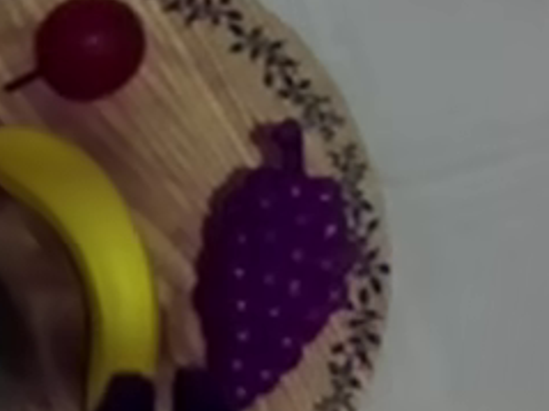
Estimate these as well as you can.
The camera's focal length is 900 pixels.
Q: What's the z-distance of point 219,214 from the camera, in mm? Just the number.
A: 422
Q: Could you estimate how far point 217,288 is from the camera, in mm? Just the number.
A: 385
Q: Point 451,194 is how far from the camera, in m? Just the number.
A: 0.485
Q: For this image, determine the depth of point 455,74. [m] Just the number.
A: 0.500
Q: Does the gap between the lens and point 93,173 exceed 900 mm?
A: No.
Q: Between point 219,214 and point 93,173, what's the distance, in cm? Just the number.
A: 7.6
